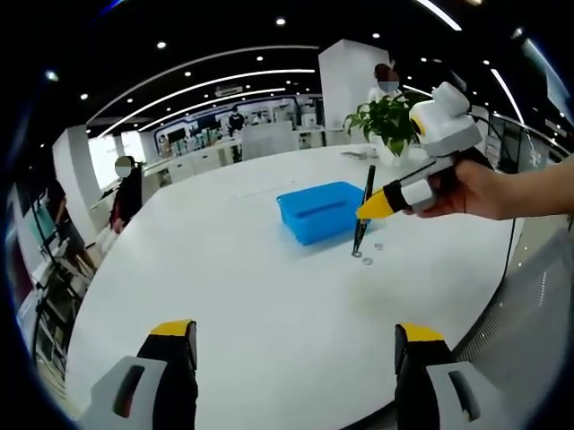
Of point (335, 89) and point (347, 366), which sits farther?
point (335, 89)

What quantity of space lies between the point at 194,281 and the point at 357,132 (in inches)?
109.60

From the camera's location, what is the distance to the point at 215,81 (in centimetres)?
297.1

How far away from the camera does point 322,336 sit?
19.2cm

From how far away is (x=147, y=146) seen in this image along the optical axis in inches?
150.70

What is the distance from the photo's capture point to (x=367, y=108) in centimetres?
66.2

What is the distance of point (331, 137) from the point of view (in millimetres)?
3040

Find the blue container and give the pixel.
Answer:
[319, 210]

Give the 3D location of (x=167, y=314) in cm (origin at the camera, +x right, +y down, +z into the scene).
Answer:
(-20.1, 12.9, 22.3)

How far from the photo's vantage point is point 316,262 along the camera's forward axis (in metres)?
0.29

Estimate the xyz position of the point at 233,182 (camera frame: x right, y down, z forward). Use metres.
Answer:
(-0.249, -0.194, 0.700)

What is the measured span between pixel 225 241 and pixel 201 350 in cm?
23.1

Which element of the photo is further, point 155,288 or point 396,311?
point 155,288

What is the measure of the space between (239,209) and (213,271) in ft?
0.74

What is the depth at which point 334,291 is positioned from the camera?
244mm

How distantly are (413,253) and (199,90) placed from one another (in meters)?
5.71

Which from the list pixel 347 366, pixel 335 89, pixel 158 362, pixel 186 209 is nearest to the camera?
pixel 158 362

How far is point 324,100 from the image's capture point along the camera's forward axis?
114.67 inches
